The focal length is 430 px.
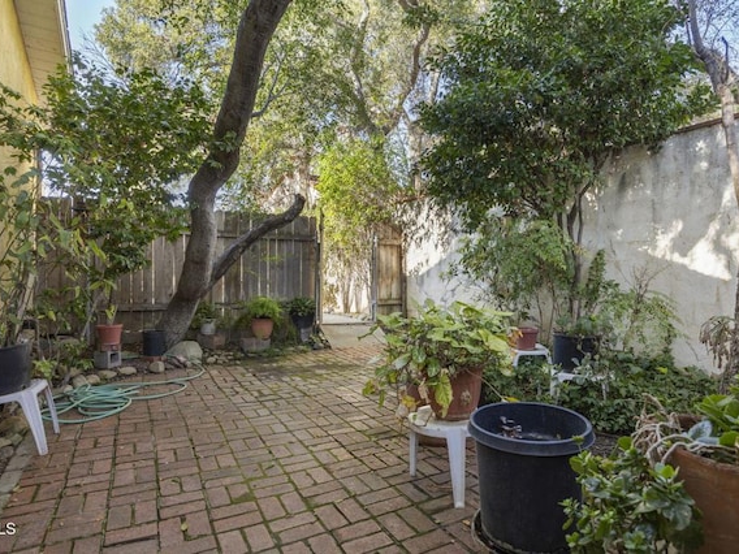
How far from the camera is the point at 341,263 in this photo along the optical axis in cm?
819

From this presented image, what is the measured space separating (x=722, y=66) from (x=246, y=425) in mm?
5034

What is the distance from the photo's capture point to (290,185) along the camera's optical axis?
11338mm

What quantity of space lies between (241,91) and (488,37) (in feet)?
8.04

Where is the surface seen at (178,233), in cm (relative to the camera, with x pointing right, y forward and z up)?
(-184, 422, 42)

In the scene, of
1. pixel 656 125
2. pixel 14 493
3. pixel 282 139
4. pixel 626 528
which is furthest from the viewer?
pixel 282 139

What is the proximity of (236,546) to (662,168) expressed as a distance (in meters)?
4.26

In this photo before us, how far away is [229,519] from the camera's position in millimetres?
1858

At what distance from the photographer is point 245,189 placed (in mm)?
8272

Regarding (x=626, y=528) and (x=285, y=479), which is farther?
(x=285, y=479)

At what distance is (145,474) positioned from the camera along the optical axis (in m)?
2.27

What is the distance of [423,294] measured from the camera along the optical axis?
696 cm

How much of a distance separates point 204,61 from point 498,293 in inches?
218

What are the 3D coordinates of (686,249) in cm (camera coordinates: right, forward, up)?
(267, 361, 24)

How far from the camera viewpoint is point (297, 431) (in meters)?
2.88

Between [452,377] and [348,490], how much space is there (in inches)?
29.3

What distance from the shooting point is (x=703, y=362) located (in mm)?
3459

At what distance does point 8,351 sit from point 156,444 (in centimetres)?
95

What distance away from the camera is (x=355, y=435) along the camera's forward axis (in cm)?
282

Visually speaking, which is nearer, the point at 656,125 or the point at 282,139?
the point at 656,125

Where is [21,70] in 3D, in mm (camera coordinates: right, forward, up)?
(-3771, 4754, 2236)

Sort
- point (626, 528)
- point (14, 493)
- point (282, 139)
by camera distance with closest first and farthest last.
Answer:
1. point (626, 528)
2. point (14, 493)
3. point (282, 139)

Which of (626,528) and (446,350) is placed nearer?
(626,528)
